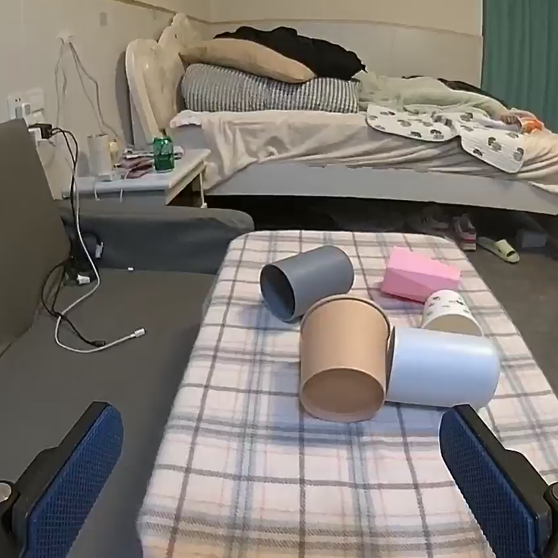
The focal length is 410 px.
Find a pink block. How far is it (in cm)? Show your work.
Position in the image: (414, 278)
Endpoints: (413, 300), (427, 257)
Size in the image = √((427 - 413)² + (300 - 257)²) = 45 px
Physical size ≈ 5.7 cm
Depth = focal length · physical size / size in the image = 410 · 5.7 / 45 = 51.9 cm
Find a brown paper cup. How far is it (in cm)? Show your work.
Position in the image: (344, 331)
Endpoints: (343, 421), (345, 295)
Size in the image = √((345 - 343)² + (421 - 295)²) = 126 px
Physical size ≈ 11.6 cm
Depth = focal length · physical size / size in the image = 410 · 11.6 / 126 = 37.7 cm
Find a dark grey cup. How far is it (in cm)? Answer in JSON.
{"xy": [300, 280], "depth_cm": 46.5}
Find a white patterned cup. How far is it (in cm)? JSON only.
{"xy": [447, 313], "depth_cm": 38.3}
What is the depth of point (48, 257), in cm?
91.2
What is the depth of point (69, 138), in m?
1.178
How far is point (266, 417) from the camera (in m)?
0.364
